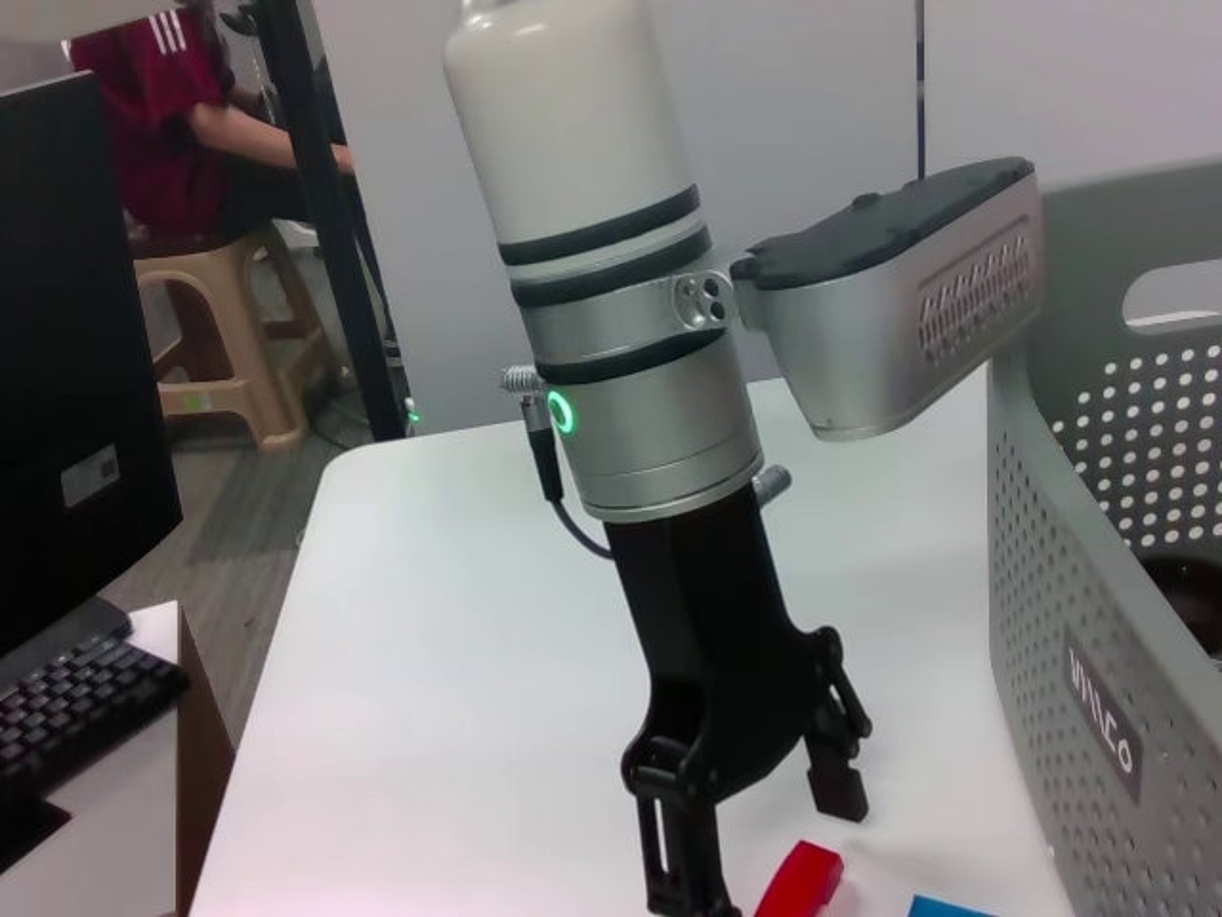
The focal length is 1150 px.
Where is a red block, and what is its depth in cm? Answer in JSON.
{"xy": [804, 887], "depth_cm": 38.7}
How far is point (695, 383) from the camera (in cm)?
31.0
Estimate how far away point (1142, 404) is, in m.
0.457
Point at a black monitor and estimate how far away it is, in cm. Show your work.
Position in the image: (86, 472)
Endpoints: (90, 75), (90, 597)
Span in pixels = 597 - 75 = 522 px
True span: about 36.1 cm
Distance = focal length * true span / span in pixels = 1150 * 36.1 / 522 = 79.5 cm
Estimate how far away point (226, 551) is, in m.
2.053
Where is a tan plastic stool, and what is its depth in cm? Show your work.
Position in the image: (222, 348)
Endpoints: (221, 242), (261, 448)
Span in pixels = sqrt((261 - 221)^2 + (448 - 242)^2) = 210 px
True span: about 42.2 cm
Distance = focal length * true span / span in pixels = 1150 * 42.2 / 210 = 231.1 cm
